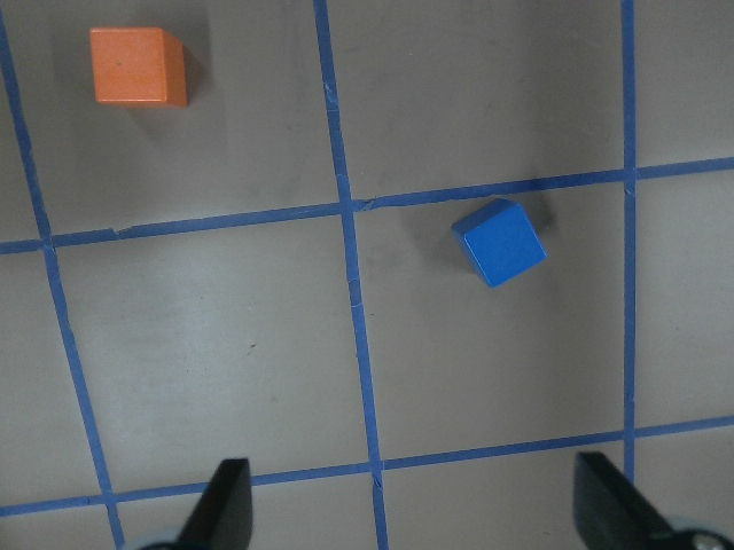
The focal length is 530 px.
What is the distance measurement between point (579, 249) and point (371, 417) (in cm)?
23.6

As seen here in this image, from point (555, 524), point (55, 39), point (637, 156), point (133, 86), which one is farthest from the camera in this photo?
point (555, 524)

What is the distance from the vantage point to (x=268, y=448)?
18.96 inches

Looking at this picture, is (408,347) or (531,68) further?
(408,347)

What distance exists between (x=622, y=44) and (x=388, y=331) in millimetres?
302

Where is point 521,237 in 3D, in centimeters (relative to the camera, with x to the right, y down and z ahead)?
(11.0, -2.5, 39.8)

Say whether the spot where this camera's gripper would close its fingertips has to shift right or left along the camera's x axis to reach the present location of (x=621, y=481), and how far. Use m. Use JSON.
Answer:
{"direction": "right", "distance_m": 0.048}

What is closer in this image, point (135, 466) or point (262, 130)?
point (262, 130)

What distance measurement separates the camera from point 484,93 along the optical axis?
1.393 ft

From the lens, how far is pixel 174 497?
48.8 cm

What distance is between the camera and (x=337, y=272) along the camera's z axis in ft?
1.476

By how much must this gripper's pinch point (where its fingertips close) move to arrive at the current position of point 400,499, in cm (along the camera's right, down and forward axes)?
(1.5, 15.5, 33.9)

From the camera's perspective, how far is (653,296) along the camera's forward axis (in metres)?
0.467

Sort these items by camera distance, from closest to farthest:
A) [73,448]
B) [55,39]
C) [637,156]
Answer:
[55,39] → [637,156] → [73,448]

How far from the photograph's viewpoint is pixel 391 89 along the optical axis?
421 mm

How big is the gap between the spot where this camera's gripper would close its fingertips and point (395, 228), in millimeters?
300

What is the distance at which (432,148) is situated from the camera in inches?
17.00

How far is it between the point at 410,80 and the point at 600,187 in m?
0.182

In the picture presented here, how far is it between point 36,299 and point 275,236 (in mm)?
208

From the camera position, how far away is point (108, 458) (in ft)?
1.563

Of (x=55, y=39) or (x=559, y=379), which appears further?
(x=559, y=379)

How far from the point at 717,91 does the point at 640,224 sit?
122mm

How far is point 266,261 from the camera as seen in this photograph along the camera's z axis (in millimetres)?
445

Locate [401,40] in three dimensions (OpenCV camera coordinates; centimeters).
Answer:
(2.2, -18.0, 41.3)

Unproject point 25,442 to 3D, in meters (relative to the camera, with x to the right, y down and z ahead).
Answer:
(-0.310, 0.153, 0.469)

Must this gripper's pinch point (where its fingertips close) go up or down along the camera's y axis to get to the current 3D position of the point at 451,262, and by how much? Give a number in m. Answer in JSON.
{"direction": "up", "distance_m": 0.067}

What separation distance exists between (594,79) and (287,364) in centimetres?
34.9
